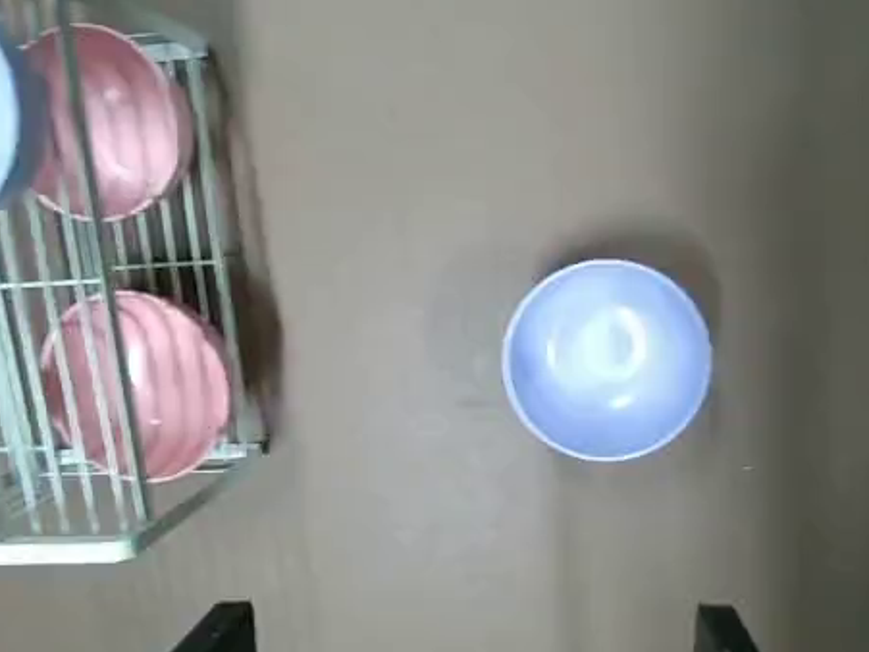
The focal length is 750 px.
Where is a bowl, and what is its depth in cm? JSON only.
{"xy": [607, 355], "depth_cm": 53.3}
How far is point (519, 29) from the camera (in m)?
0.507
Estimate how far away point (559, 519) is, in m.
0.576
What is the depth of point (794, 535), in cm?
55.8
